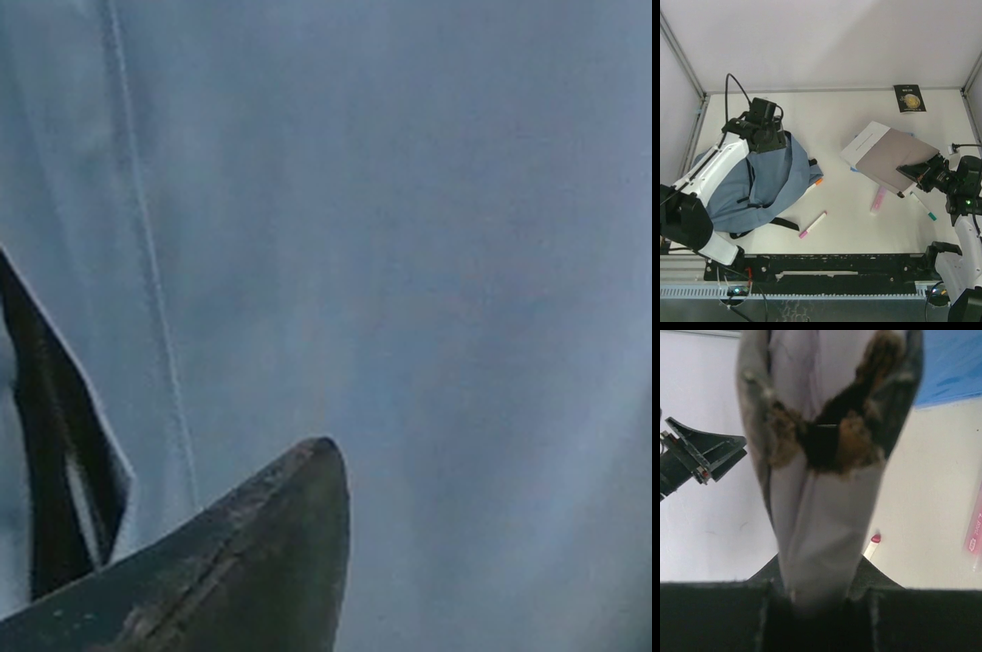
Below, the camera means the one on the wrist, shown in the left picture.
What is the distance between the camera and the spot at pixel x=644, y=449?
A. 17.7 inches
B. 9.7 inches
B
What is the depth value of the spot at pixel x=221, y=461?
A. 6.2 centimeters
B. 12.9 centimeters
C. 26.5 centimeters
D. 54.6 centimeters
C
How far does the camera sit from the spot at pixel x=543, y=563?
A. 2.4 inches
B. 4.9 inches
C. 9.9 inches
C
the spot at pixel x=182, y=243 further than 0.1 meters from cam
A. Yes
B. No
A
